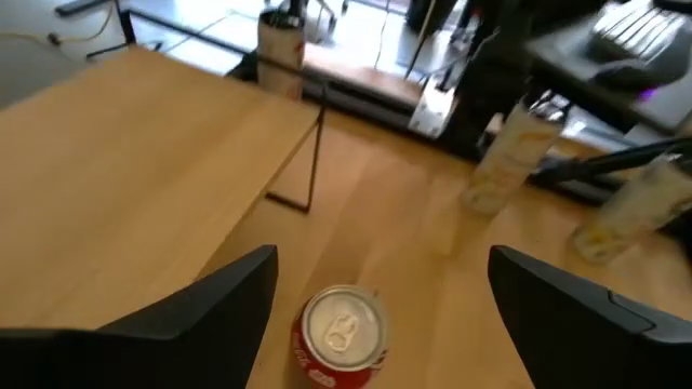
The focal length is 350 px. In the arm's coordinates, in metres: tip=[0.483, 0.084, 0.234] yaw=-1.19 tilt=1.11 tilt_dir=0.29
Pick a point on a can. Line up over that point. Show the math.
Can: pixel (532, 129)
Going straight down, the gripper lands at: (327, 378)
Error right in the image: about 0.205 m
Error up in the image: about 0.248 m
Image right, in the arm's axes = (cos(yaw), sin(yaw)) = (cos(-1.19), sin(-1.19)) = (0.372, -0.928)
Image up, in the arm's axes = (-sin(yaw), cos(yaw)) = (0.928, 0.372)
Move = error right * image right + error up * image up = 0.205 * (0.372, -0.928) + 0.248 * (0.928, 0.372) = (0.306, -0.098) m
Goal = tip + move = (0.483, 0.084) + (0.306, -0.098) = (0.789, -0.014) m
Distance to move = sqrt(0.306^2 + (-0.098)^2) = 0.321 m
Lined up already (within 0.02 m)? 0.321 >= 0.02, so no
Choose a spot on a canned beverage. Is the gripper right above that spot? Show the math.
Canned beverage: pixel (340, 324)
Going straight down, the gripper lands at: (327, 378)
Error right in the image: about 0.005 m
Error up in the image: about 0.029 m
Image right, in the arm's axes = (cos(yaw), sin(yaw)) = (cos(-1.19), sin(-1.19)) = (0.372, -0.928)
Image up, in the arm's axes = (-sin(yaw), cos(yaw)) = (0.928, 0.372)
Move = error right * image right + error up * image up = 0.005 * (0.372, -0.928) + 0.029 * (0.928, 0.372) = (0.029, 0.006) m
Goal = tip + move = (0.483, 0.084) + (0.029, 0.006) = (0.512, 0.090) m
Distance to move = sqrt(0.029^2 + 0.006^2) = 0.030 m
Lined up (within 0.02 m)? 0.030 >= 0.02, so no
